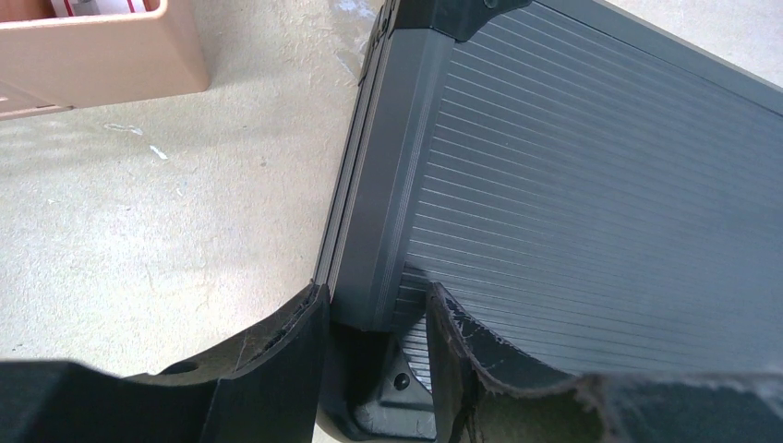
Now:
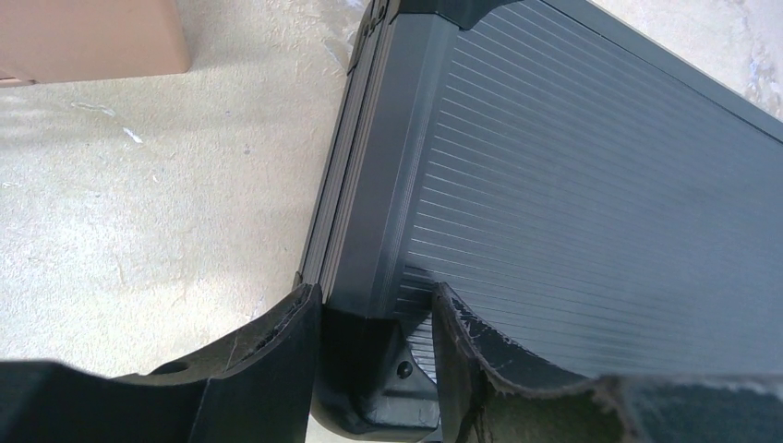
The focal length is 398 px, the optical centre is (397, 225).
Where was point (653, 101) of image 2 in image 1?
[672, 102]
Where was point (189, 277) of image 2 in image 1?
[211, 283]
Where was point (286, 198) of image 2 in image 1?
[301, 208]
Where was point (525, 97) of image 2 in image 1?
[528, 106]
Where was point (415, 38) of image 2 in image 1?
[410, 53]
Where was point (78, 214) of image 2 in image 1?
[111, 226]
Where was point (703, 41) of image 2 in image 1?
[749, 26]
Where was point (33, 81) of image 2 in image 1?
[71, 107]
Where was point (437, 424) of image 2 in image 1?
[434, 435]
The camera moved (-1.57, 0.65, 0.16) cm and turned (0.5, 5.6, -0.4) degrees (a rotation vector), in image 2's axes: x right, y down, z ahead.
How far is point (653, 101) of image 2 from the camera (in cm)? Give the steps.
Same point in image 1: (672, 102)
Lens distortion: small
Corrected for the turn = (672, 102) rotated by (-0.5, -5.6, 0.4) degrees = (618, 115)
Shift in x = 618 - 653 = -35 px
Pixels from centre = 618 - 397 = 221 px
Depth = (focal length * move right - pixels from centre * move ahead) / shift = (398 * (-1.57) - 221 * 0.16) / (-35) = (-624.86 - 35.36) / (-35) = -660.22 / (-35) = 18.9 cm
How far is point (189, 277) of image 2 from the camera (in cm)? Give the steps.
Same point in image 1: (211, 283)
Lens distortion: small
Corrected for the turn = (211, 283) rotated by (-0.5, -5.6, 0.4) degrees = (160, 288)
Shift in x = 160 - 189 = -29 px
Pixels from centre = 160 - 397 = -237 px
Depth = (focal length * move right - pixels from centre * move ahead) / shift = (398 * (-1.57) - (-237) * 0.16) / (-29) = (-624.86 - (-37.92)) / (-29) = -586.94 / (-29) = 20.2 cm
